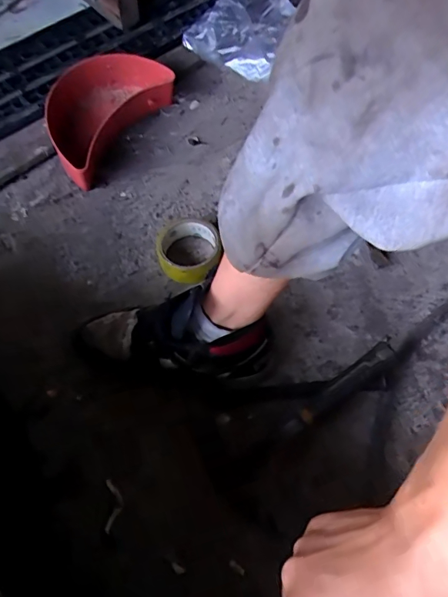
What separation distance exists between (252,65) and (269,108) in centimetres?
50.4

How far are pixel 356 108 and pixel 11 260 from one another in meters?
0.583

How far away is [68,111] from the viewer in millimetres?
752

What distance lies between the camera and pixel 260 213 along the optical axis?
364mm

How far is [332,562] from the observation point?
245mm

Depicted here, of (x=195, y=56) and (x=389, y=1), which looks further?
(x=195, y=56)

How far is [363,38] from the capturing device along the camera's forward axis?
26.9cm

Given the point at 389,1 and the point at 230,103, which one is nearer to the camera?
the point at 389,1

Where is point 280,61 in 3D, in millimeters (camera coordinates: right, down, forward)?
(41, -171, 320)

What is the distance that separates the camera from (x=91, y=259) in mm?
700

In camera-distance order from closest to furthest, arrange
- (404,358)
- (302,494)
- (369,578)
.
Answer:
(369,578) < (302,494) < (404,358)

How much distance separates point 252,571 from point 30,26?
36.44 inches

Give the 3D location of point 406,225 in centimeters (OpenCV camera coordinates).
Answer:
(13.4, -5.4, 32.8)

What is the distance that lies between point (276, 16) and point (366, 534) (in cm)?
90.4

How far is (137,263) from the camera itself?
2.295 feet

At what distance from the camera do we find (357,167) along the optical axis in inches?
12.00

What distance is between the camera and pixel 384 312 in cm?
66.2

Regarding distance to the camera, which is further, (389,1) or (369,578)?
(389,1)

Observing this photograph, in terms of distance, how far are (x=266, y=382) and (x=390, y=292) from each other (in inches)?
9.47

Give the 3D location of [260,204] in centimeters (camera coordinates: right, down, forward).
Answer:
(3.0, -7.7, 36.2)

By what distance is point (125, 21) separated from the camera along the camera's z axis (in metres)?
0.798

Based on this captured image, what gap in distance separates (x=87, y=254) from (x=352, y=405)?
45.6 centimetres

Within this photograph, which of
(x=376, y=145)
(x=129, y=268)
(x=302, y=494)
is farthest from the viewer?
(x=129, y=268)
